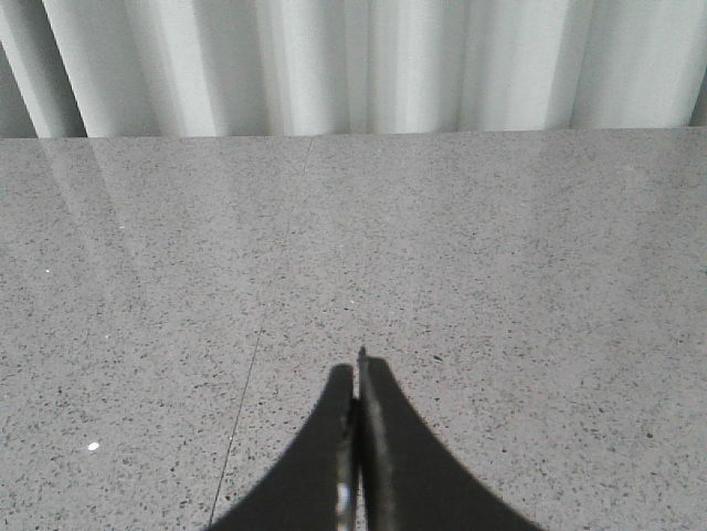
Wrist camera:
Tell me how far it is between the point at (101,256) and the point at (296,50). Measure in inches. Approximately 12.0 in.
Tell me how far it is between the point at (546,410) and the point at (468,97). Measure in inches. Approximately 17.4 in.
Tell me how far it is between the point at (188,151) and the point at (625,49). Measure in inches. Approximately 20.0 in.
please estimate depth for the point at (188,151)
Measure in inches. Approximately 25.0 in.
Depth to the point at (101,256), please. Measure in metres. Approximately 0.470 m.
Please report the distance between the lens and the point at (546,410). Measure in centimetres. Approximately 32.5 cm.
